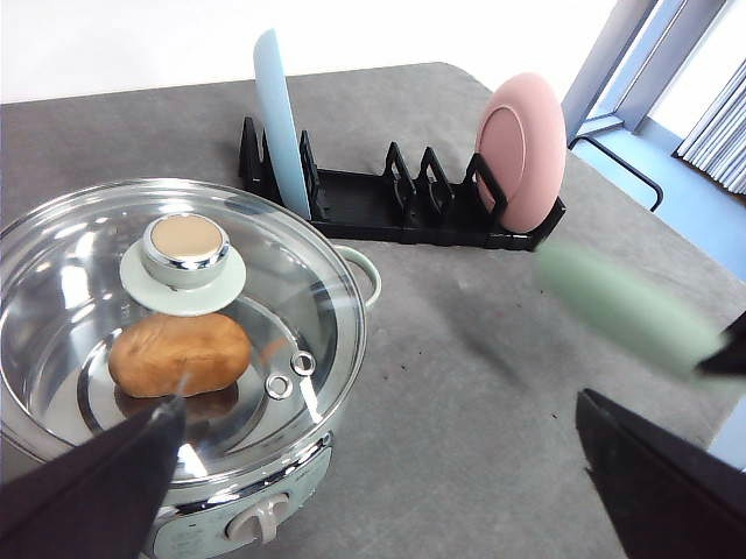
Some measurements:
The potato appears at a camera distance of 36.6 centimetres.
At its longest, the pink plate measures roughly 17.6 centimetres.
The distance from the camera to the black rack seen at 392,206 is 70.5 centimetres.
